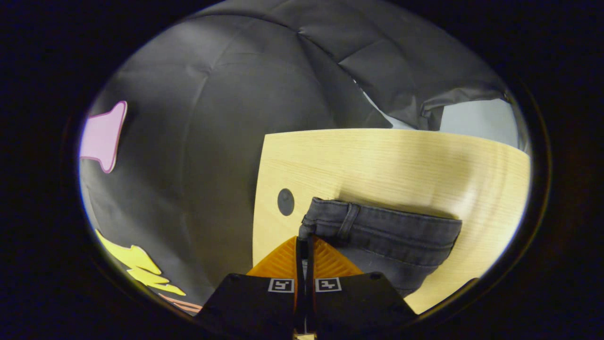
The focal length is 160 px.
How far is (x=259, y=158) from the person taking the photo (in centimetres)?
37.1

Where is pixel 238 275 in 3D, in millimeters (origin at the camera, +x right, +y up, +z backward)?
(-37, -65, -63)

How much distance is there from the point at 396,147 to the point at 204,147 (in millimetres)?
341

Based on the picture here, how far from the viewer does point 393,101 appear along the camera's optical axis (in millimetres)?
619

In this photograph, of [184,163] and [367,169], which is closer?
[367,169]

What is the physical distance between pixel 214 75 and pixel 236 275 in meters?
0.40

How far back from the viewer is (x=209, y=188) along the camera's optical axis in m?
0.29

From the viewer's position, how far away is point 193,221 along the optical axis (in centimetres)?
26.6

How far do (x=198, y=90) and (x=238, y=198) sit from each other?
310 mm

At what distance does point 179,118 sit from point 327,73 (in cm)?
48.0

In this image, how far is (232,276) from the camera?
0.06 meters

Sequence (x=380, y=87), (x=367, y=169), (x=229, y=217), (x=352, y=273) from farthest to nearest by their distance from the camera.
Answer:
(x=380, y=87)
(x=229, y=217)
(x=367, y=169)
(x=352, y=273)

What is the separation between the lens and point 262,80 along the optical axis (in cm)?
30.7

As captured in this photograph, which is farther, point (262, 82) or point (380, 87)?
point (380, 87)

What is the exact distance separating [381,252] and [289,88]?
43.4 centimetres

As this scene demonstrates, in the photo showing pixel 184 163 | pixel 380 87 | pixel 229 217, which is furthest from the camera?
pixel 380 87

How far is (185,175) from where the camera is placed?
250 millimetres

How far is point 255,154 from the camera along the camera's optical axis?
1.187 feet

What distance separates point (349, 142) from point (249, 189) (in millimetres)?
284

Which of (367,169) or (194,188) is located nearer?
(367,169)

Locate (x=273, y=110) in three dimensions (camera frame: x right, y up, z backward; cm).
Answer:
(-7.6, 18.2, -35.3)

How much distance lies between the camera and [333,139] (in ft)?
0.69

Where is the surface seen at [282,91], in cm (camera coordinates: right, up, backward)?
(-5.4, 24.4, -34.6)
